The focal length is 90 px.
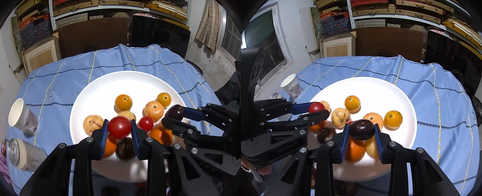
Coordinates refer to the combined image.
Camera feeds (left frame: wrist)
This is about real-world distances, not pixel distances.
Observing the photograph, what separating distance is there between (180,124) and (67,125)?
21.8cm

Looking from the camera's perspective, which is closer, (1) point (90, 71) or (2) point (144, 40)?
(1) point (90, 71)

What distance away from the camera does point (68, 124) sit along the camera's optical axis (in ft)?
0.608

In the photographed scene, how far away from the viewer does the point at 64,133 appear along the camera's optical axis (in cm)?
17.2

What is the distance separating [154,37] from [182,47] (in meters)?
0.589

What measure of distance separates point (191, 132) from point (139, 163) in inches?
4.28

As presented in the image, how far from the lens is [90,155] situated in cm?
6.4

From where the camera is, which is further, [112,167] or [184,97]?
[184,97]

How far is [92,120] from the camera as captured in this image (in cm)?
15.1

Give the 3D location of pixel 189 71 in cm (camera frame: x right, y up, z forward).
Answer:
(32.3, 13.1, 32.0)

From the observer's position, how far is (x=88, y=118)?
0.156m

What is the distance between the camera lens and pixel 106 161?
134 millimetres

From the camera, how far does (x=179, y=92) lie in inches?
10.10

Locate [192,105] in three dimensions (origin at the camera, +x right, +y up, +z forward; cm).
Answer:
(23.2, -1.8, 22.4)

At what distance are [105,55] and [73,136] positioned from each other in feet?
1.154

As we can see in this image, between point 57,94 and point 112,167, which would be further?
point 57,94

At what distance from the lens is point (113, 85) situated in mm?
244
